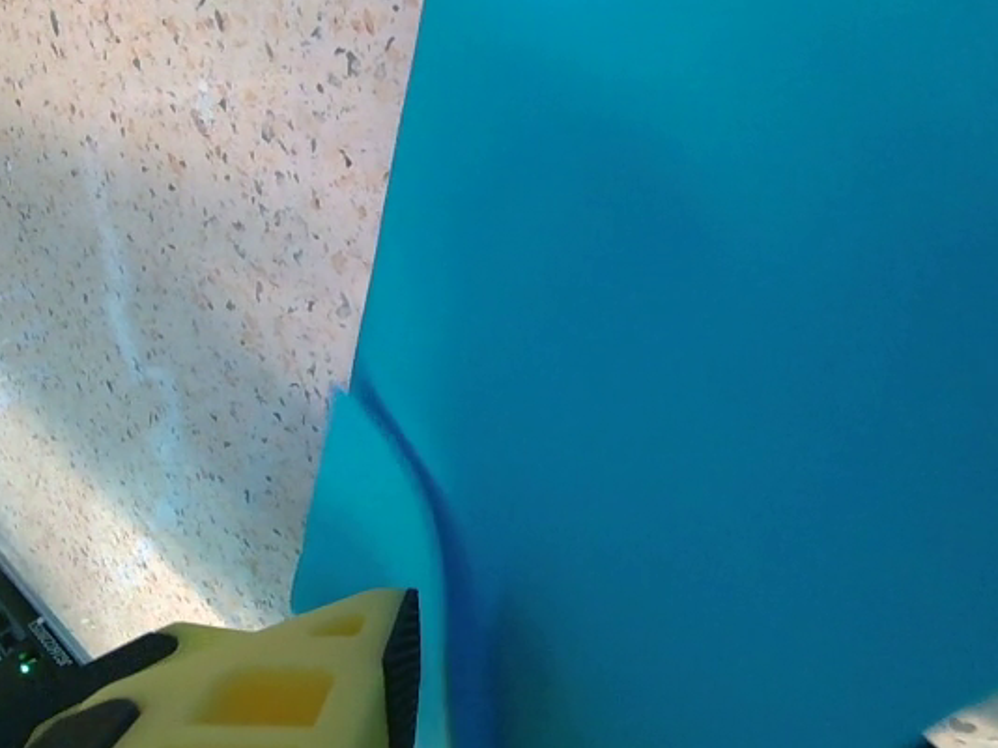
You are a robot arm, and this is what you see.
is the gripper right of the bright blue pointed paper plane
Reply YES or NO.
=> NO
what's the forward distance to the bright blue pointed paper plane from the fingertips along the tool axis
Use m.
=> 0.009 metres ahead.
In the end effector frame, what up/down move lines me up with the bright blue pointed paper plane in m?
=> Around 0.025 metres up, I think.
